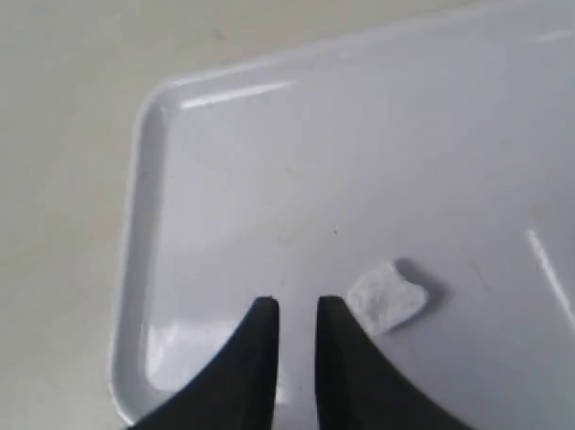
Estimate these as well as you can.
Is the tray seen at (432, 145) right of the gripper or left of it? Answer: The answer is right.
How far must the end effector move forward until its tips are level with the tray? Answer: About 10.5 centimetres, forward only.
